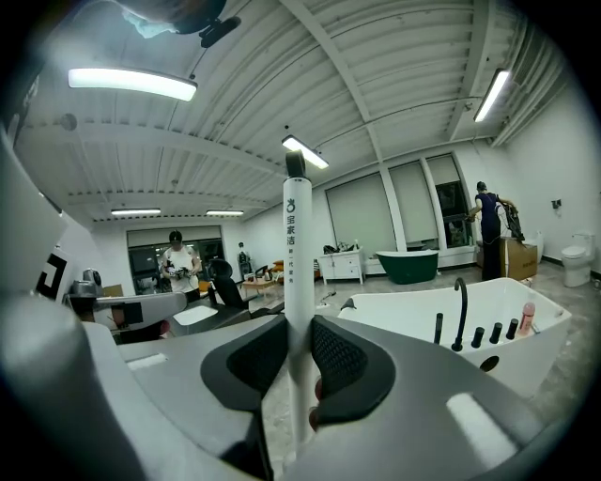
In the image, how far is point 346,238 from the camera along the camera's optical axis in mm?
3555

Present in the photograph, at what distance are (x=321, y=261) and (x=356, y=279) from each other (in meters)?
0.99

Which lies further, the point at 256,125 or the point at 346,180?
the point at 346,180

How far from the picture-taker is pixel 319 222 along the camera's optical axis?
3885 mm

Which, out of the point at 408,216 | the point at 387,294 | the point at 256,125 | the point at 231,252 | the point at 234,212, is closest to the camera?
the point at 387,294

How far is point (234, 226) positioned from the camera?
5.27 m

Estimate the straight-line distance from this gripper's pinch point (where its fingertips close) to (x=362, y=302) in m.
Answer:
1.23

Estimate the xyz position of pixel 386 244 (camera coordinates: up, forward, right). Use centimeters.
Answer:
(-6.0, 302.0, 202.3)

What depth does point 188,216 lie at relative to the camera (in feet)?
13.16

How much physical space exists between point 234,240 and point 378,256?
16.179 feet

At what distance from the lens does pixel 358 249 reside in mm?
2978

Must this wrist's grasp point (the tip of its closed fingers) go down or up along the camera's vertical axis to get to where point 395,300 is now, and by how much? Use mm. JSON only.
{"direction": "down", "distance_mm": 421}

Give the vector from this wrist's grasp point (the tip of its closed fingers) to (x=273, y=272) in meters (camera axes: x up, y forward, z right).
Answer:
(-0.885, 4.087, -0.809)

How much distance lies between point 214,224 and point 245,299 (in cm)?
435.7

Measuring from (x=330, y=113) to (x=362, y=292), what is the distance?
2.97 m

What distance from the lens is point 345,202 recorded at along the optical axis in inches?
137.28

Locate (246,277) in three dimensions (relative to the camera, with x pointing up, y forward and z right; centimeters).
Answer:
(-89.2, 335.9, -135.7)

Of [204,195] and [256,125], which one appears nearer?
[256,125]

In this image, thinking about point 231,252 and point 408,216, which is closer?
point 408,216

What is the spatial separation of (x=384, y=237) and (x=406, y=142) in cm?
216.4

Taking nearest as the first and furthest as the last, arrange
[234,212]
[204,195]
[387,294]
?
[387,294]
[204,195]
[234,212]

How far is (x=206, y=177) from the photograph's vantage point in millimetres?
2347

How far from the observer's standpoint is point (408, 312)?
87.6 cm

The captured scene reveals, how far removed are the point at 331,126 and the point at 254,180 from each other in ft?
6.65

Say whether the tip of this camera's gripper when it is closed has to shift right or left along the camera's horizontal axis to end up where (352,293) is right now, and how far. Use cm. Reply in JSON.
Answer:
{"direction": "right", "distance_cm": 100.2}

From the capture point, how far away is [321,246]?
3.92m

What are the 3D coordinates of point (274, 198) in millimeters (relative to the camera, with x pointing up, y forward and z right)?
(1415, 4425, -840)
